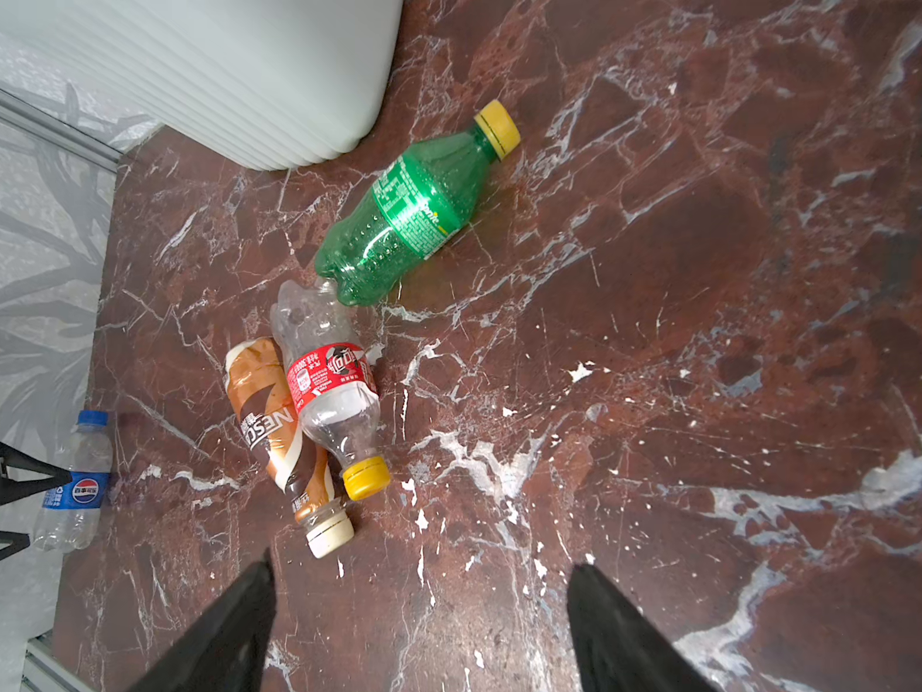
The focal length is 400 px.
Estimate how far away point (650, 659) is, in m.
0.064
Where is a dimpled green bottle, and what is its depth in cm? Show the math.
Position in the image: (420, 203)
Edge pixels: (337, 285), (508, 115)
Apparent size = sqrt((508 - 337)**2 + (285 - 115)**2) = 241 px
True size ~ 15.2 cm
Distance = focal length * true size / apparent size = 400 * 15.2 / 241 = 25.2 cm
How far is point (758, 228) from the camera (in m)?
0.203
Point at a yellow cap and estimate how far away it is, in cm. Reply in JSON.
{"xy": [494, 121], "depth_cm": 24.4}
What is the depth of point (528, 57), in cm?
28.8
